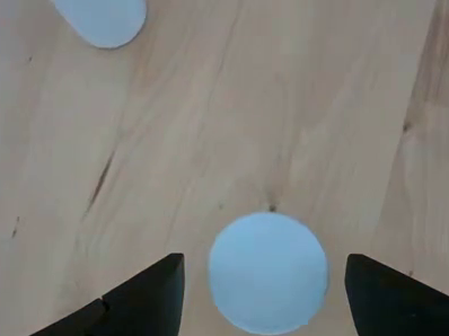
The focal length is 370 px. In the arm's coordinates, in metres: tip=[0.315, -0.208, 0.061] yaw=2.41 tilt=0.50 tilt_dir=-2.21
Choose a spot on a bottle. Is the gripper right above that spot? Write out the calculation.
Bottle: pixel (267, 274)
Going straight down, the gripper lands at: (255, 270)
Gap right in the image ≈ 0.003 m
Gap up in the image ≈ -0.001 m
Image right, in the arm's axes = (cos(yaw), sin(yaw)) = (cos(2.41), sin(2.41)) = (-0.744, 0.668)
Image up, in the arm's axes = (-sin(yaw), cos(yaw)) = (-0.668, -0.744)
Move = gap right × image right + gap up × image up = 0.003 × (-0.744, 0.668) + (-0.001) × (-0.668, -0.744) = (-0.002, 0.003) m
New position = tip + move = (0.315, -0.208) + (-0.002, 0.003) = (0.313, -0.205) m
Distance to move = √((-0.002)² + 0.003²) = 0.004 m
Lined up (within 0.02 m)? 0.004 < 0.02, so yes
